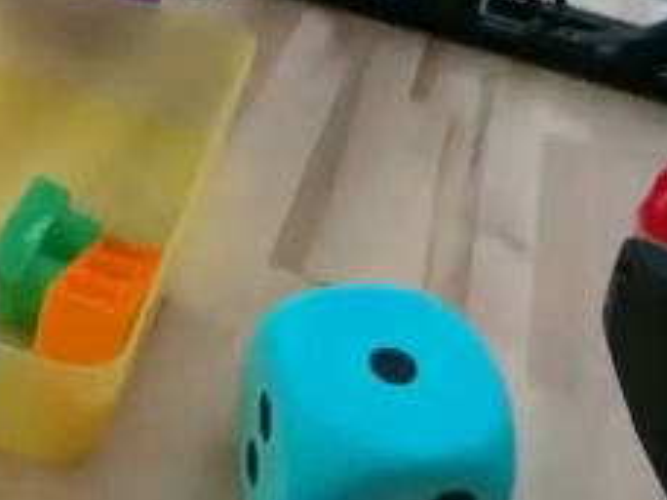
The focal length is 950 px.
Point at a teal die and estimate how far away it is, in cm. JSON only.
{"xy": [372, 425], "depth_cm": 30.1}
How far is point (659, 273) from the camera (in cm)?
9.6
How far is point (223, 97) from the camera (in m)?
0.54
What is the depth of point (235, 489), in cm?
36.7
